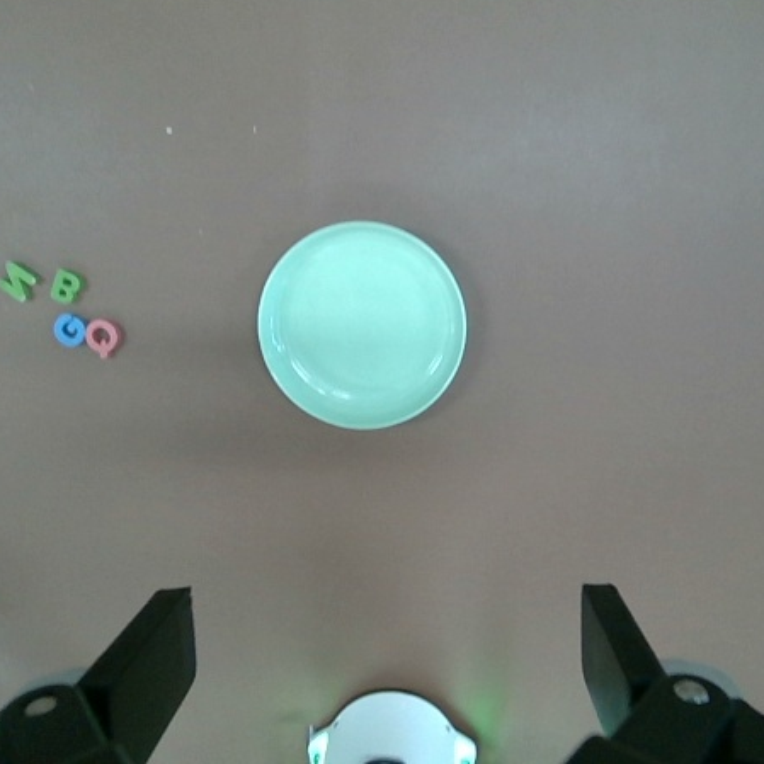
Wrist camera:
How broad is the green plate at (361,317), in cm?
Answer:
roughly 19.7 cm
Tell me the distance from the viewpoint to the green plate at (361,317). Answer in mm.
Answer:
roughly 648 mm
